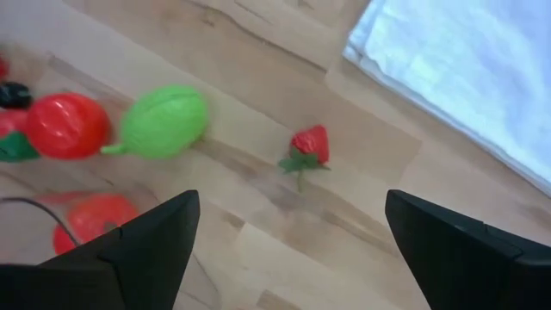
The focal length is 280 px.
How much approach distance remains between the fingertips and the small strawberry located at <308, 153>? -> 3.7 inches
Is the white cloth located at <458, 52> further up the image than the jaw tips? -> yes
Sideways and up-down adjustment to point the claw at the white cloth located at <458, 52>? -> 5.2 inches to the right; 2.1 inches up
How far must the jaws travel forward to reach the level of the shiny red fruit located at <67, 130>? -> 4.2 inches
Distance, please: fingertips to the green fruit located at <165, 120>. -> 5.2 inches
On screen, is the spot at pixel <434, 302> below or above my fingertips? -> below
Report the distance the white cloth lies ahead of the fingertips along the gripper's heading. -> 5.2 inches
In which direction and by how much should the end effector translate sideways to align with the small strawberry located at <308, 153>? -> 0.6 inches to the right
